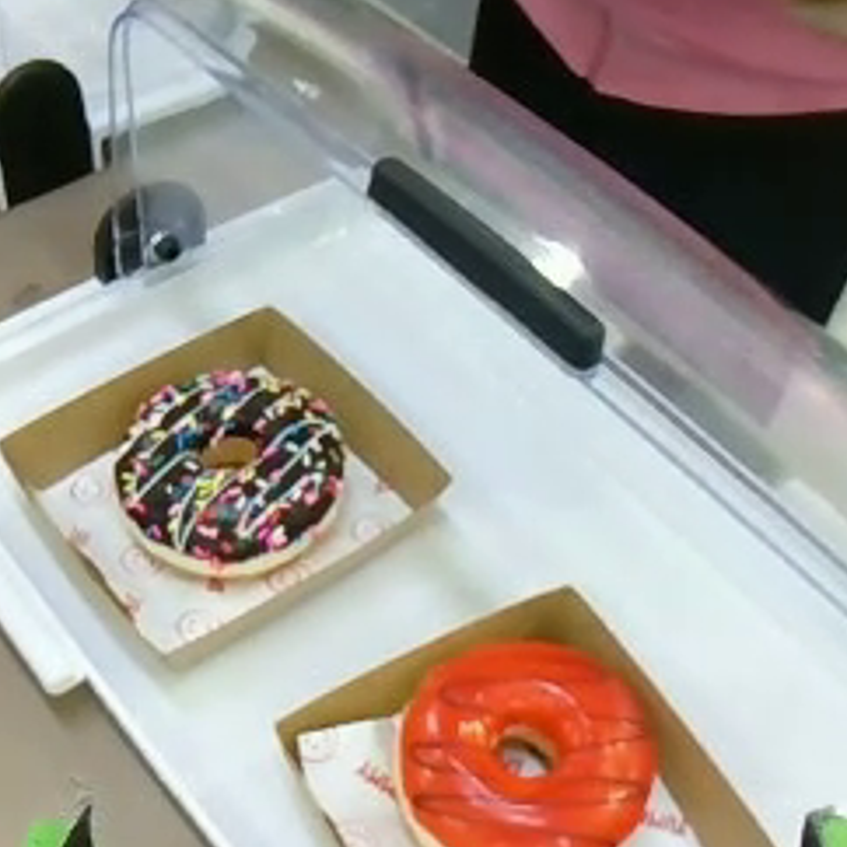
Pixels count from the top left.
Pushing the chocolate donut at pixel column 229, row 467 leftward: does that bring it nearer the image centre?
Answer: no
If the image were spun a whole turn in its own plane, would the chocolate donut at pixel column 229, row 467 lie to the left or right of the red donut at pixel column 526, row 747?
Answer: left
